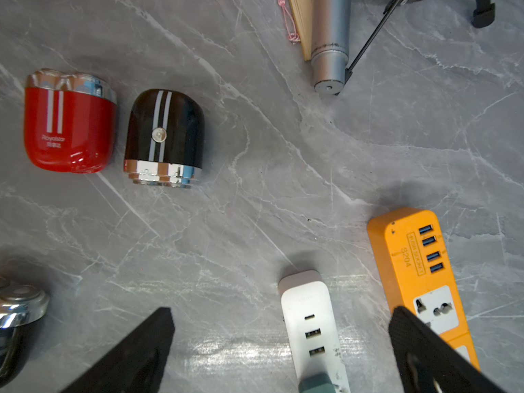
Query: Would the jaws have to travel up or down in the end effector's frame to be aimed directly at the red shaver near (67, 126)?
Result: up
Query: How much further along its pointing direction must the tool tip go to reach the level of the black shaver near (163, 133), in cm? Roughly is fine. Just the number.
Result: 11
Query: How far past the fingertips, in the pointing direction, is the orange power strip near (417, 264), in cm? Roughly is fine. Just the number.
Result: 8
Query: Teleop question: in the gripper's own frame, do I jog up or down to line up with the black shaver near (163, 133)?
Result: up
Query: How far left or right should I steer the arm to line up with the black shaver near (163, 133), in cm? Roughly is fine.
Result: 9 left
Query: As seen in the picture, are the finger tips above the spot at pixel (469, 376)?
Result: yes
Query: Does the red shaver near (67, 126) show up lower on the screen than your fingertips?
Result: no
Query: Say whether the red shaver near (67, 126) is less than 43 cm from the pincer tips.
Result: yes
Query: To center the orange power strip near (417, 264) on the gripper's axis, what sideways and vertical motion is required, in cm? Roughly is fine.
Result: 11 right; 5 down
